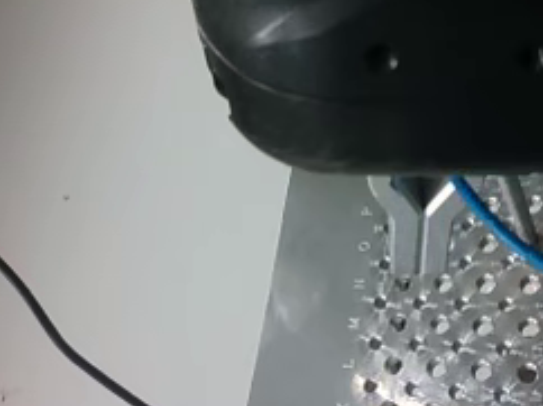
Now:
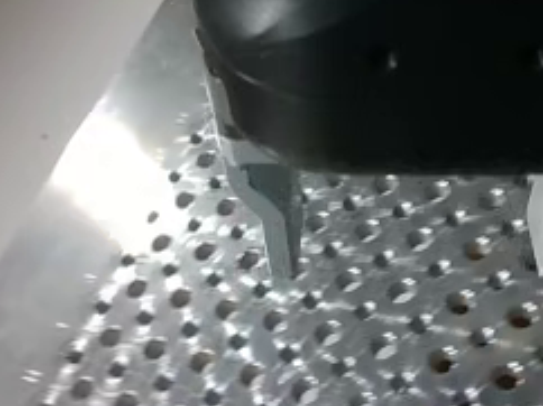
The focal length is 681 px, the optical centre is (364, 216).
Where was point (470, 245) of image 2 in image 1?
out of view
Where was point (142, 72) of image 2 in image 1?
[302, 241]
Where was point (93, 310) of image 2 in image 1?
out of view
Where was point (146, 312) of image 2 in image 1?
out of view
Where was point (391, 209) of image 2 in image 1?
out of view
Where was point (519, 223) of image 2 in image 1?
out of view
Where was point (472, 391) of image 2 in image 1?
out of view
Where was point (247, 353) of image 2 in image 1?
out of view
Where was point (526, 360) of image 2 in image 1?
out of view
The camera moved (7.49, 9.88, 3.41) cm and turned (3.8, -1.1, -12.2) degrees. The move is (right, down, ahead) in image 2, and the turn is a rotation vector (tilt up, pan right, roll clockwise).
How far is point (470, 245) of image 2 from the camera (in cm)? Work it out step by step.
In image 1: out of view, so can't triangulate
Depth ~ 23.2 cm
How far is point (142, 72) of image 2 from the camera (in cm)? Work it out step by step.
In image 1: (302, 241)
Lens distortion: small
With the camera's turn undone = (302, 241) rotated by (-3.8, 1.1, 12.2) degrees = (306, 274)
Shift in y = 274 - 72 = 202 px
Pixels from centre = 274 - 216 = 58 px
Depth = (focal length * move down - pixels from centre * move ahead) / shift = (681 * 9.88 - 58 * 3.41) / 202 = (6728.28 - 197.78) / 202 = 6530.5 / 202 = 32.3 cm
